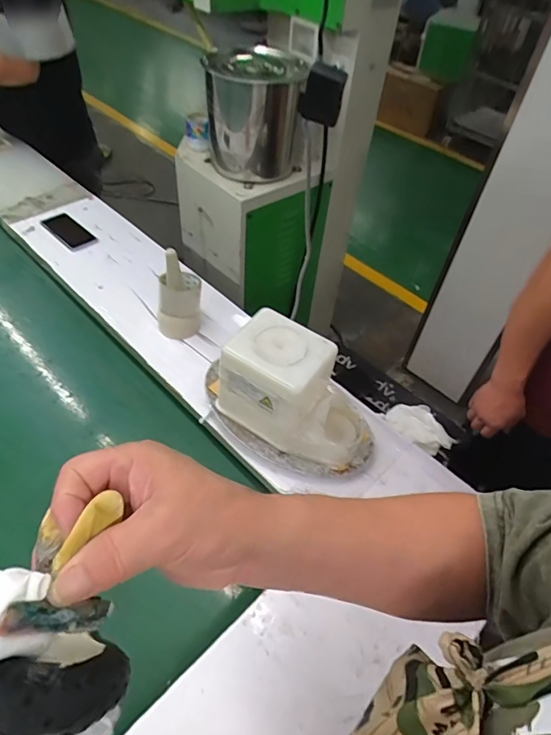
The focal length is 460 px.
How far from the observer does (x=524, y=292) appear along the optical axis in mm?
751

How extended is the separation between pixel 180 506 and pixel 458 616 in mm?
255

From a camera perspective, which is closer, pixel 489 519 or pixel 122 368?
pixel 489 519

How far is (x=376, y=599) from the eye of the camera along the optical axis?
12.97 inches

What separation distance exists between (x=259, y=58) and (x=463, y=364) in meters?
1.173

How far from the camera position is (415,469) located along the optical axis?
791 millimetres

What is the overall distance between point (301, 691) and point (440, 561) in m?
0.380

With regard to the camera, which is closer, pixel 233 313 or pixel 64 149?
pixel 233 313

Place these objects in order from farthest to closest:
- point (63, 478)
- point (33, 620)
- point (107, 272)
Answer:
point (107, 272), point (63, 478), point (33, 620)

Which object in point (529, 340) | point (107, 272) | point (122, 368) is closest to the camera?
point (529, 340)

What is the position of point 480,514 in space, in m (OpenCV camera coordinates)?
(0.159, 0.114, 0.359)

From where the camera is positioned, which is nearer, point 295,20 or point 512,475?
point 512,475

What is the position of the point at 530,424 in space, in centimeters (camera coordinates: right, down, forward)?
(48.5, 10.8, 87.9)

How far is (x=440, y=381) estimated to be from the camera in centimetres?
173.7

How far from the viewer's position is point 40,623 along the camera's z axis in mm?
226

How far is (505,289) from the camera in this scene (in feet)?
4.611

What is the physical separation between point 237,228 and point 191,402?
0.558 metres

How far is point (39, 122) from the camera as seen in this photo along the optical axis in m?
1.520

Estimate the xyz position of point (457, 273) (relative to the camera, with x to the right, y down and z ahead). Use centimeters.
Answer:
(54.5, -28.2, 138.8)

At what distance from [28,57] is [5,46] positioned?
5.8 centimetres

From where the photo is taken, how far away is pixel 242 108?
1170mm

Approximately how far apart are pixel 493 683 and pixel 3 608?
249 millimetres

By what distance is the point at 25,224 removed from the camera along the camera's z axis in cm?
118.5
